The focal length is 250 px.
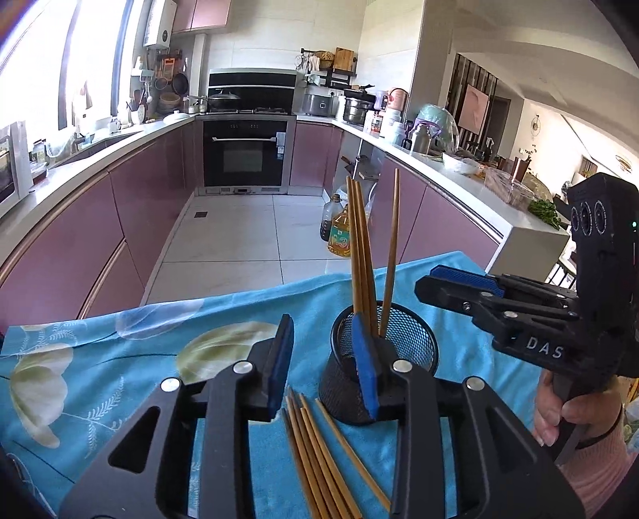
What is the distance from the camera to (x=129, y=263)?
859mm

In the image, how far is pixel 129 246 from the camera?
2.852ft

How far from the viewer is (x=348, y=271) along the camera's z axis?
1.572m

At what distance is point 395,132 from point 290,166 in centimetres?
120.5

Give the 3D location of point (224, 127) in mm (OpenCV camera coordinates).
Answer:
(-850, -1141, 1805)

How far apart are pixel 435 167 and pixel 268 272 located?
1.071 metres

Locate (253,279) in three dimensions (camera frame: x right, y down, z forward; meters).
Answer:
(-0.394, 0.123, 1.387)

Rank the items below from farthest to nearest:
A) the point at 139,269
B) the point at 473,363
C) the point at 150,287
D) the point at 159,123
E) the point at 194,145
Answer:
the point at 194,145 > the point at 159,123 > the point at 150,287 > the point at 139,269 > the point at 473,363

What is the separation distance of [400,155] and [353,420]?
1.097 meters

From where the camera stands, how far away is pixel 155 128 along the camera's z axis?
1.073 m

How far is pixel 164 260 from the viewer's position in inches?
53.48

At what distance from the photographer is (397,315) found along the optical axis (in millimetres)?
210

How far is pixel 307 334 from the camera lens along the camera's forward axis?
0.282m

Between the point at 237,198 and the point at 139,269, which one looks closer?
the point at 139,269

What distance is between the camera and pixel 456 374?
0.253 m

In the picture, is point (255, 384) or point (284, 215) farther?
point (284, 215)

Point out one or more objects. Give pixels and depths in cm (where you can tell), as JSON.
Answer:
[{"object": "black mesh cup", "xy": [403, 351]}, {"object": "blue floral cloth", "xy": [131, 359], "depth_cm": 19.7}]

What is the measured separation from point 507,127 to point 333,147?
140.63 inches
